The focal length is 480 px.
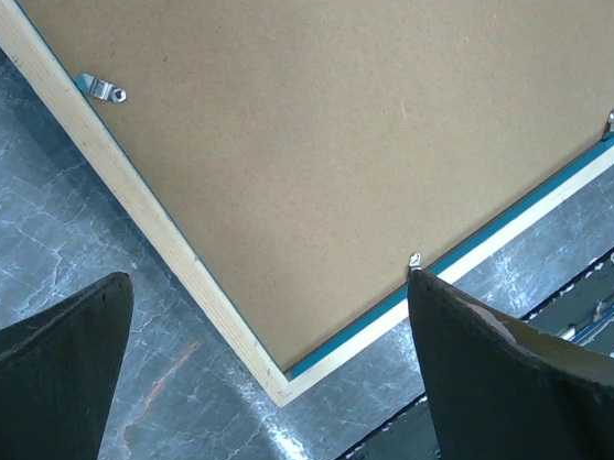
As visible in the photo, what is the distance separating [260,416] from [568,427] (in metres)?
0.28

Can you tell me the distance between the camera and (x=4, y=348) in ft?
0.28

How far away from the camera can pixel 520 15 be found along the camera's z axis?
0.28 m

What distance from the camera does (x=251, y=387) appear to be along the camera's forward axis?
1.032 feet

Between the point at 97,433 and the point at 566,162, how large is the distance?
0.34 m

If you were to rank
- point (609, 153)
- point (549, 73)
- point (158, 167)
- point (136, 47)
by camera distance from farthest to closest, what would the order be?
point (609, 153) > point (549, 73) > point (158, 167) > point (136, 47)

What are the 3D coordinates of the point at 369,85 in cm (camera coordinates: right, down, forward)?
(3.3, -7.8, 25.8)

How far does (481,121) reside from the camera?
30.0 cm

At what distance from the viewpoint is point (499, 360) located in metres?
0.09

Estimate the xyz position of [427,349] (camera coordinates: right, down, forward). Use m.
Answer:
(0.032, 0.032, 0.132)

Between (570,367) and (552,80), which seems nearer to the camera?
(570,367)

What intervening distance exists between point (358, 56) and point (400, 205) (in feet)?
0.31

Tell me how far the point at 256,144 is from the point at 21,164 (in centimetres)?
11.2

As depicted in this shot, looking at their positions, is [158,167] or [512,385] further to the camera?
[158,167]

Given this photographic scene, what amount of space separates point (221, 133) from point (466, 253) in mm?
185

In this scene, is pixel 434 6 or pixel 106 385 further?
pixel 434 6

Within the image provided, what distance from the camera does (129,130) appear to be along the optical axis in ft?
0.71

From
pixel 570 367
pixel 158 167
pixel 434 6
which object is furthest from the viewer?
pixel 434 6

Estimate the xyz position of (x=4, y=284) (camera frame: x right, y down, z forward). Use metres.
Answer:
(-0.150, 0.027, 0.226)

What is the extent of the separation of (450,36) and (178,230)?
0.601ft

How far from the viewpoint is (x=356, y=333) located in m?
0.31

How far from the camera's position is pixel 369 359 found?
0.35 m

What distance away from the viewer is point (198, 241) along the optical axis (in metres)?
0.25
